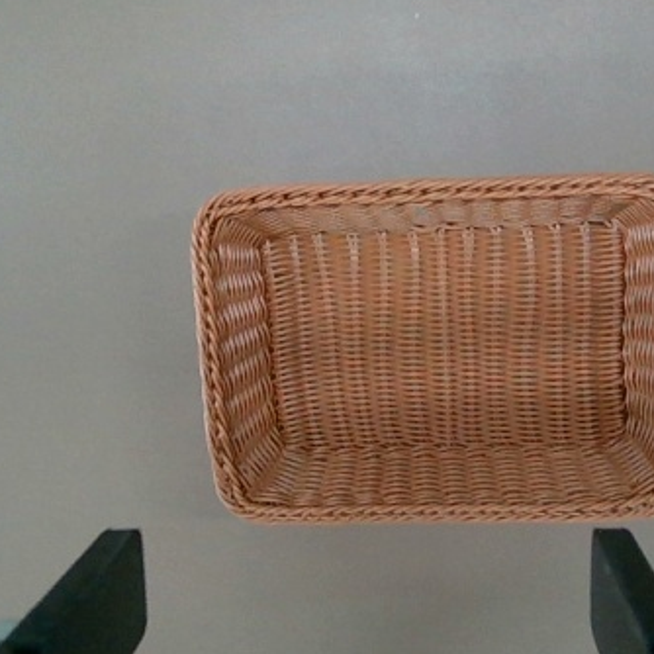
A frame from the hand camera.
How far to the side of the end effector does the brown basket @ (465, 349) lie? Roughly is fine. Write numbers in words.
two inches right
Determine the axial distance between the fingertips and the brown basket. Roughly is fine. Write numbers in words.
sixteen inches
